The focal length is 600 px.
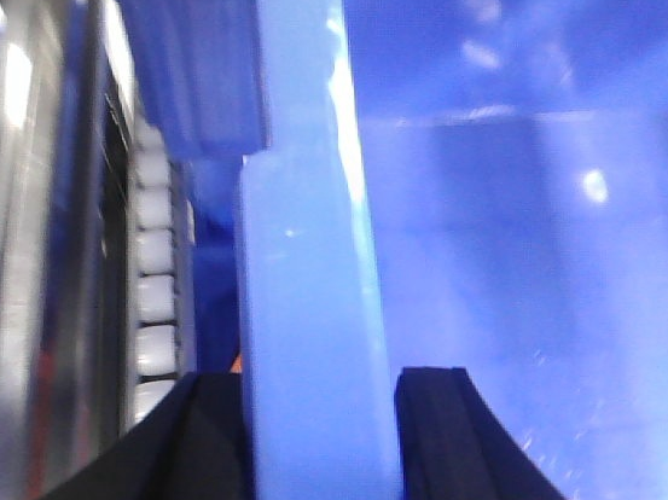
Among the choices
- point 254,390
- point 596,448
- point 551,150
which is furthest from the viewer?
point 551,150

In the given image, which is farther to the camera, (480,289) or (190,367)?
(190,367)

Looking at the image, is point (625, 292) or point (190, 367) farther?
point (190, 367)

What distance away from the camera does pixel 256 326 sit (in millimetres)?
86

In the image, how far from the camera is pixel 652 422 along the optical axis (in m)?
0.274

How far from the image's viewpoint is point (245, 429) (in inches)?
3.43

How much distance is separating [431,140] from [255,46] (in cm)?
20.8

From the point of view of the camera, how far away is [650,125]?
1.054ft

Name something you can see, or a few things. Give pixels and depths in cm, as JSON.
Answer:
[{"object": "blue bin", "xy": [312, 367], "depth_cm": 8.6}]

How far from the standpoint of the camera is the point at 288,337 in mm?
87

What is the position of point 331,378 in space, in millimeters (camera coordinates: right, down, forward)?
(0, 18, 86)

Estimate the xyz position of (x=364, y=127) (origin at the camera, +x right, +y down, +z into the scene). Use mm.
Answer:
(16, -64, 312)

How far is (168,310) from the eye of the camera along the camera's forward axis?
0.397 m

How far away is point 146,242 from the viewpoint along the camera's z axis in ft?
1.386

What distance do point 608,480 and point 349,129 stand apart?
0.233m

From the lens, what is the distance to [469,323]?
278mm

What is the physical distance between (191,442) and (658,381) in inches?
10.12

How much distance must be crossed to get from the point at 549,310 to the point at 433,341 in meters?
0.058
